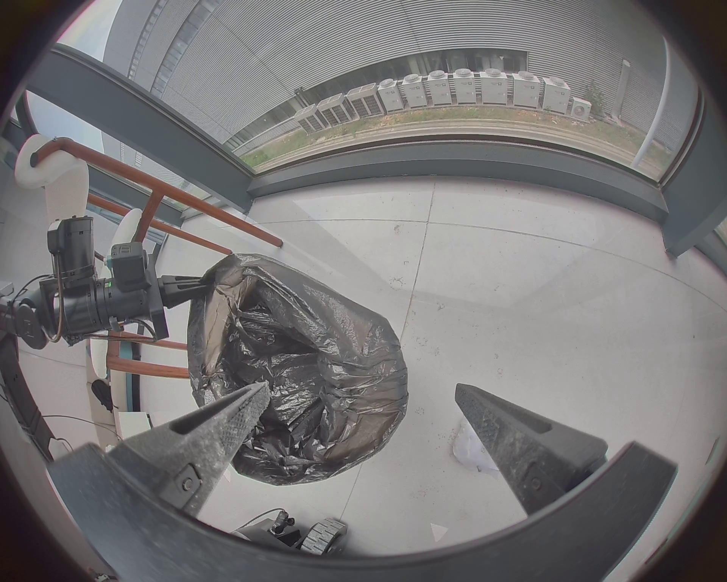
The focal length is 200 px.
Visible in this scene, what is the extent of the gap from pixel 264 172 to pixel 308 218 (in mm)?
380

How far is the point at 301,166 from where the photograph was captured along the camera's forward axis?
594mm

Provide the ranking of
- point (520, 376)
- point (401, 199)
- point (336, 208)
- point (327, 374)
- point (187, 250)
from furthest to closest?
point (187, 250), point (336, 208), point (401, 199), point (520, 376), point (327, 374)

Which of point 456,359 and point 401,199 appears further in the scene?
point 401,199

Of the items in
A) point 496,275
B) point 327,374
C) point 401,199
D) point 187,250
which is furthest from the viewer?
point 187,250

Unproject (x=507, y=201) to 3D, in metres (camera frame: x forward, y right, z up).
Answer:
(0.343, 0.317, 0.197)

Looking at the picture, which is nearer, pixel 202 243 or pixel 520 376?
pixel 520 376

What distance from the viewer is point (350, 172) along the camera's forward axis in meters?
0.512

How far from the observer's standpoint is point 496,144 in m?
0.325

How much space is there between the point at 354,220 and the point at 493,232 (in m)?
0.333

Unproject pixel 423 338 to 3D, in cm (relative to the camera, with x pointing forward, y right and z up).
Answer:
(36.5, 11.9, -8.8)

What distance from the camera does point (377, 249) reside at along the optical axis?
17.79 inches

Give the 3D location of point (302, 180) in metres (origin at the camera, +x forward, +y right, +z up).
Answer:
(0.597, -0.201, 0.376)

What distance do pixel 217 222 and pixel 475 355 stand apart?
1.311m

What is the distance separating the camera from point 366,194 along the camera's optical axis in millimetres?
505

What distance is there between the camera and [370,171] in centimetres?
48.8

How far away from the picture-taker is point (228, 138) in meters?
0.511

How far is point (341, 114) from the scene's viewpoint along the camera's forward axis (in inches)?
15.45

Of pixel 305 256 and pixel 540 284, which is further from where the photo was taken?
pixel 305 256

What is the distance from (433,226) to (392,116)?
288mm

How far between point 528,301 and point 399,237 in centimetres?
29.8

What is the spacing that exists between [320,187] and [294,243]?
0.206 metres

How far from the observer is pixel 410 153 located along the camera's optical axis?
41.5cm
